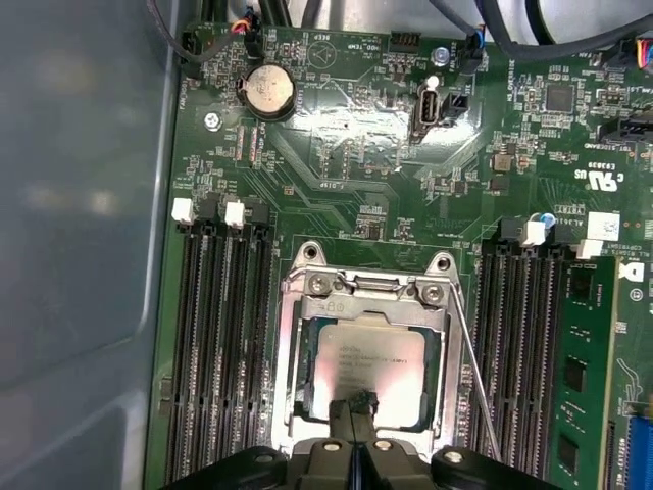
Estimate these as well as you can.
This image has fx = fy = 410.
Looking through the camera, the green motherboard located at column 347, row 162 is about 6.8 inches away.
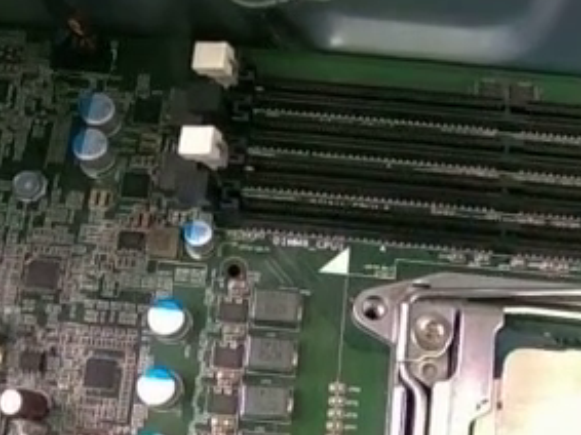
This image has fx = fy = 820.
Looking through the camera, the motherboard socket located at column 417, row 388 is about 6.8 inches away.
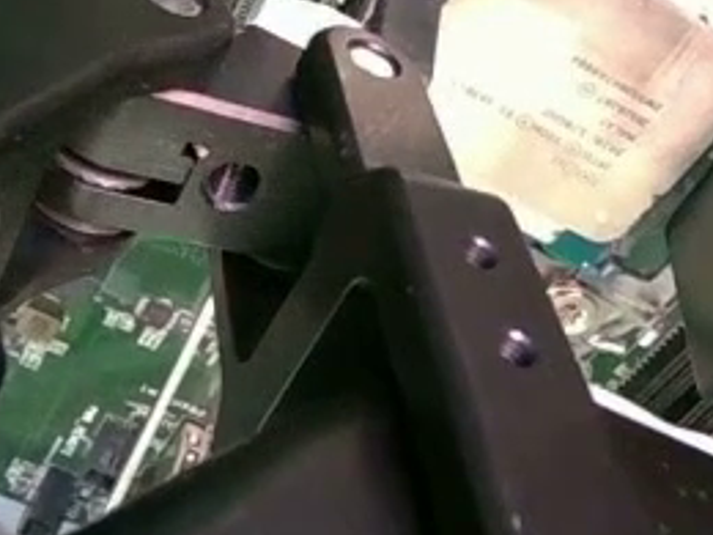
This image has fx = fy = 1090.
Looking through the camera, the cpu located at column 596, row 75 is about 5.7 inches away.
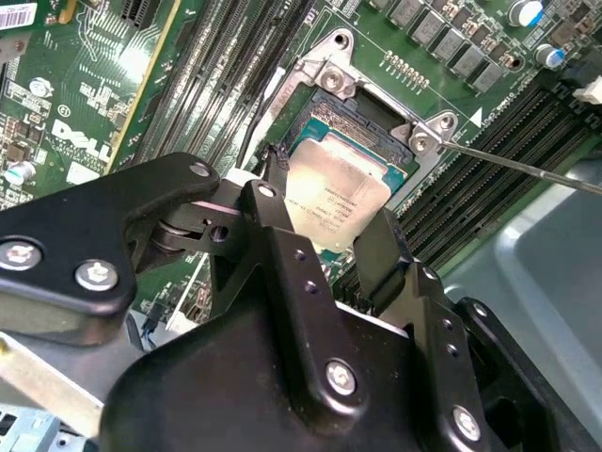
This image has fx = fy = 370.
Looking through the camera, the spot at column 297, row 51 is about 5.6 inches away.
